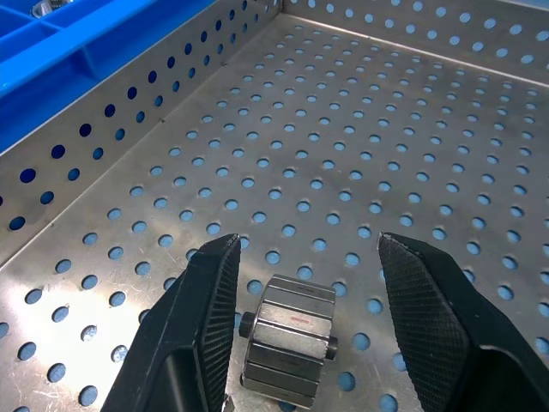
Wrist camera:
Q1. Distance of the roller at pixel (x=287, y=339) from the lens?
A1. About 102 mm.

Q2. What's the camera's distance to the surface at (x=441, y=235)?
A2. Its depth is about 169 mm.

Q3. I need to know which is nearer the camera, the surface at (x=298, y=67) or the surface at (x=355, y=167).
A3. Looks like the surface at (x=355, y=167).

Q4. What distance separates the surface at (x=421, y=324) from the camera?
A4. The camera is 74 mm from the surface at (x=421, y=324).

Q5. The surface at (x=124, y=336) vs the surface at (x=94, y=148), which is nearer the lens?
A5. The surface at (x=124, y=336) is in front.

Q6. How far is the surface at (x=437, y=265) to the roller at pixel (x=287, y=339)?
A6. Roughly 50 mm.

